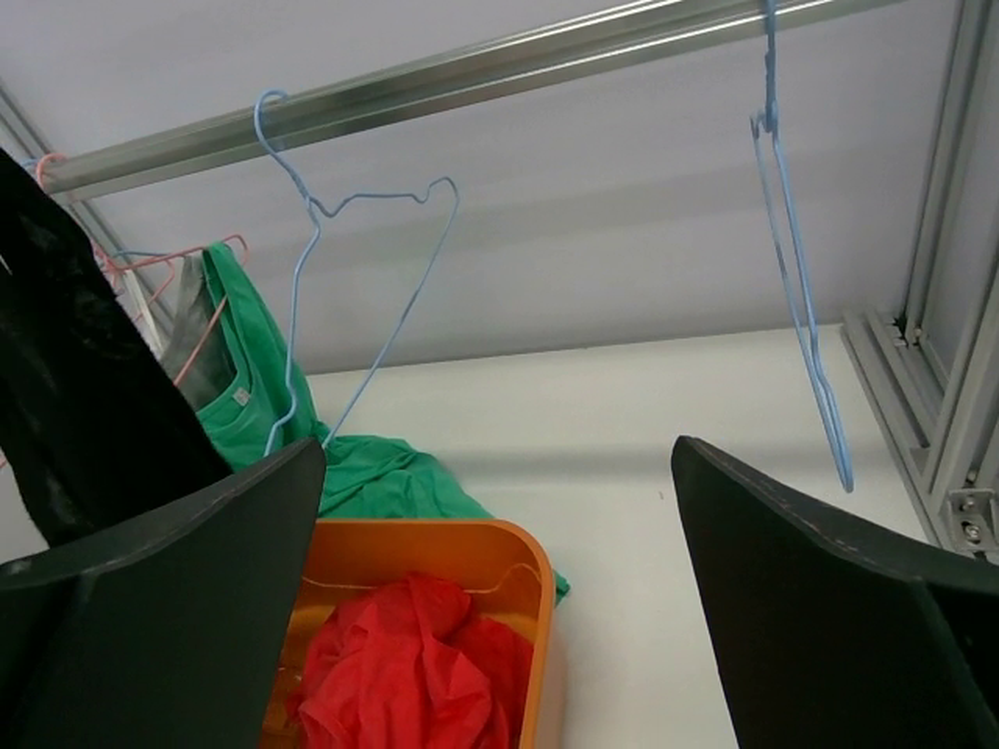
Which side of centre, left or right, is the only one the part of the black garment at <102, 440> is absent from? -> right
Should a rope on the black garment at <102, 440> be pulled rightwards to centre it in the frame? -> yes
